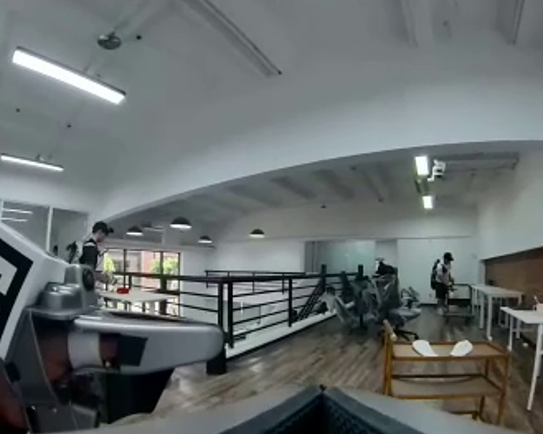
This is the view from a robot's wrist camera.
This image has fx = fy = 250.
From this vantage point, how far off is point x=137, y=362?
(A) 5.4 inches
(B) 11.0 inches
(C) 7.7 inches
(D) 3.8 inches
A
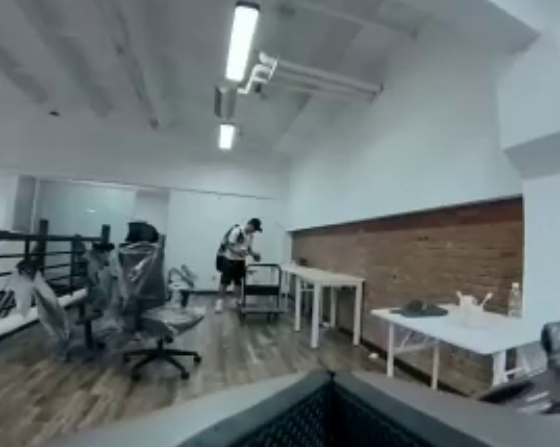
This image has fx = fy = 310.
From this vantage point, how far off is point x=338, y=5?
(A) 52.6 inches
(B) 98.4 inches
B
